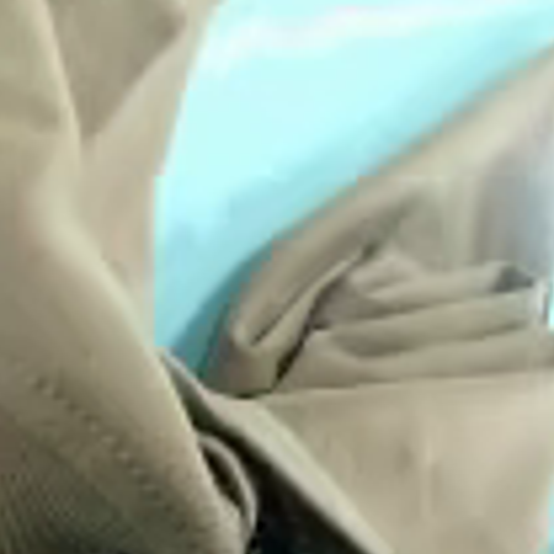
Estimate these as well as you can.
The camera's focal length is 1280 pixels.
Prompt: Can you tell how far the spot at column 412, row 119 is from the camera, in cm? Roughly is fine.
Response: Looks like 37 cm.

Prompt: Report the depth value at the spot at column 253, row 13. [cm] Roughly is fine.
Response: That's 30 cm.

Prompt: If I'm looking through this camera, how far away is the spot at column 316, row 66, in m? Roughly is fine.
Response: Maybe 0.32 m.

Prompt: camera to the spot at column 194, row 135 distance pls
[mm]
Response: Somewhere near 295 mm.

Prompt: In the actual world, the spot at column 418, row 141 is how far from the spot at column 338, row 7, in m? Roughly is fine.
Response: Looks like 0.06 m.

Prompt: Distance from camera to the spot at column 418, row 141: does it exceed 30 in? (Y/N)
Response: N

